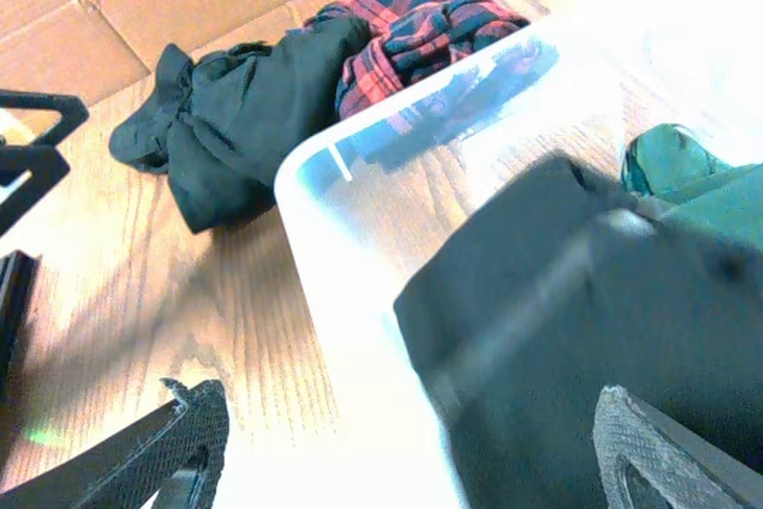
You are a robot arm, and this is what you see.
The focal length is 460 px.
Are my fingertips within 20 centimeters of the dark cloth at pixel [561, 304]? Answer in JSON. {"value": true}
